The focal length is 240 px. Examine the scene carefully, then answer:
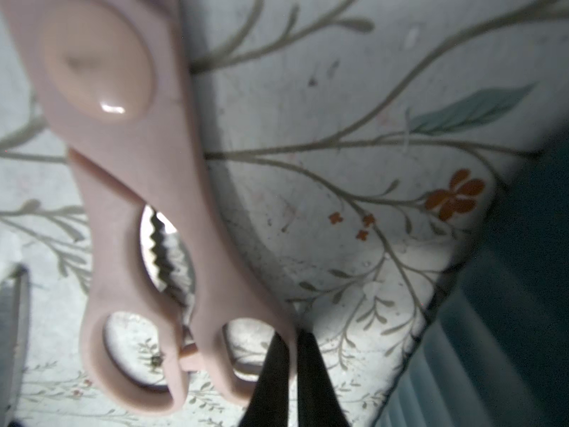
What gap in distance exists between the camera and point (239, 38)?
0.05 m

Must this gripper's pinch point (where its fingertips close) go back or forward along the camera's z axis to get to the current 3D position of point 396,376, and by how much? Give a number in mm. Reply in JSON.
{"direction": "forward", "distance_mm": 21}

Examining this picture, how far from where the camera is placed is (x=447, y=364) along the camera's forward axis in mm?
71

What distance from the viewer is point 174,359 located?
91 millimetres

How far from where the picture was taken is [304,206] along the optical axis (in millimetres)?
67

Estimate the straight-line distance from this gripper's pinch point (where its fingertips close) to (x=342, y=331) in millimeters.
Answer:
19

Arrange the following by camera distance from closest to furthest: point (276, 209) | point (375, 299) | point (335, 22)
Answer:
point (335, 22), point (276, 209), point (375, 299)

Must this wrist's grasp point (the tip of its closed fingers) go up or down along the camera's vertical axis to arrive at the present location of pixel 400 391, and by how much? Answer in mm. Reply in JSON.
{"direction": "down", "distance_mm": 23}

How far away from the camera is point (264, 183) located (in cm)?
6.3

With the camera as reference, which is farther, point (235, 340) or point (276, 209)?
point (235, 340)

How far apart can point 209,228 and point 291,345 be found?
0.05 meters

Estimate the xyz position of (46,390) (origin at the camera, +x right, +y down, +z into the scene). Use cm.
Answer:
(-9.9, 6.9, 10.7)

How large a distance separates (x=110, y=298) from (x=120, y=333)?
26 mm

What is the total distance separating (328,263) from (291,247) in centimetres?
1.4

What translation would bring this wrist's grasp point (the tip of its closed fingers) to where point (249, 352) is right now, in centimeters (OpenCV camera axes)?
(-2.0, 0.5, 0.5)

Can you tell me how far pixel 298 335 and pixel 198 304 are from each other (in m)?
0.04

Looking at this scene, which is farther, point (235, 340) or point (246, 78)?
point (235, 340)

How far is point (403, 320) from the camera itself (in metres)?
0.10

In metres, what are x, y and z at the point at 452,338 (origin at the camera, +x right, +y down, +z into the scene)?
(0.051, 0.035, 0.070)

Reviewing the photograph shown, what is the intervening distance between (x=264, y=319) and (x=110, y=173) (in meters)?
0.06

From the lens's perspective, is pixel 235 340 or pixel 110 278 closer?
pixel 110 278

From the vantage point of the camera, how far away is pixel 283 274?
0.08 m

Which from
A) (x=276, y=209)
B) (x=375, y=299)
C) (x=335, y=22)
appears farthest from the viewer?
(x=375, y=299)

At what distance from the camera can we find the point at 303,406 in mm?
67

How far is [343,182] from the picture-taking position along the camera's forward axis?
0.06 m

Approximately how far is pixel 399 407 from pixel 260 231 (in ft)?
0.32

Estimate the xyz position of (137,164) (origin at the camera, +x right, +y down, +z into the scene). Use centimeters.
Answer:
(-3.3, -1.0, 5.5)
